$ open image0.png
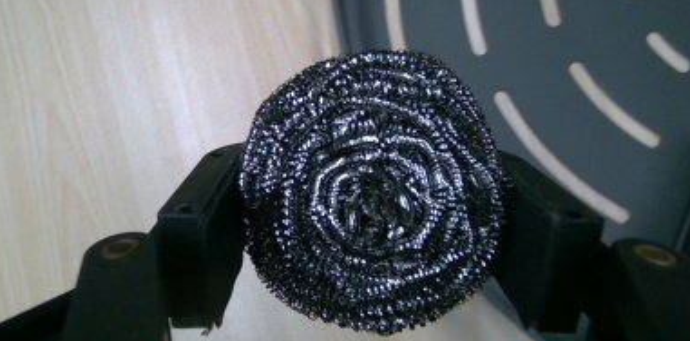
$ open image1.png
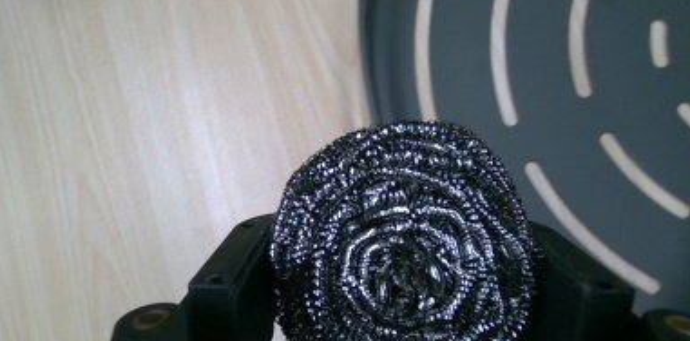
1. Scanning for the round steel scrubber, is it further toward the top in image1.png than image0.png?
No
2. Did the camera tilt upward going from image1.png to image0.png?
No
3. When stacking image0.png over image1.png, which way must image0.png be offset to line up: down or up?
Down
